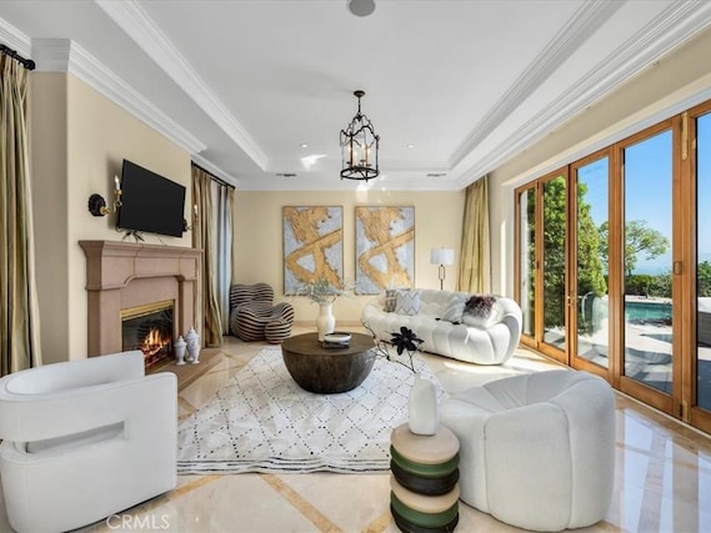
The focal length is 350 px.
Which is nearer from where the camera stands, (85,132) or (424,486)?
(424,486)

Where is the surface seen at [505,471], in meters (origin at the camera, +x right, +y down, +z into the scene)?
(0.70, 0.95, 1.61)

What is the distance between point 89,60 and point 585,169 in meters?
4.69

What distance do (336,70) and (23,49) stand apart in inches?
85.7

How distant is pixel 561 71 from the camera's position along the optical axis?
280 cm

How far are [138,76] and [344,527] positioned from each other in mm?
3426

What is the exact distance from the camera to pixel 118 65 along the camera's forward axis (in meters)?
2.65

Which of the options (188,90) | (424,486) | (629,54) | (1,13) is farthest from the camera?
(188,90)

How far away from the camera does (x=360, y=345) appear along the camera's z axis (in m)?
3.32

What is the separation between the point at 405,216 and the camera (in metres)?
6.56

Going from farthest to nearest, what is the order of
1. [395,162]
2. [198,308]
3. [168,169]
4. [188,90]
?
[395,162] > [198,308] > [168,169] > [188,90]

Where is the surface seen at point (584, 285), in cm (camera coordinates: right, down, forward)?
(254, 21, 383)

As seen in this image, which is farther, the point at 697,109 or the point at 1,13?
the point at 697,109

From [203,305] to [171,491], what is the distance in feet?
11.2

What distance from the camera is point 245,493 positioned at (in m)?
1.90

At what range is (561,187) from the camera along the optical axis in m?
4.24

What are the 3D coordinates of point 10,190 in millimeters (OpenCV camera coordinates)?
(-2221, -491, 2273)

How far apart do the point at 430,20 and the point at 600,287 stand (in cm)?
306

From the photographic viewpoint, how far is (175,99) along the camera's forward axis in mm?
3188

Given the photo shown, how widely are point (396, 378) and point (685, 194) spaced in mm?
2909

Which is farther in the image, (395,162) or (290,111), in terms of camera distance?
(395,162)

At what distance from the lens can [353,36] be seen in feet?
8.41

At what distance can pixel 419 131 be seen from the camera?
4.51 metres
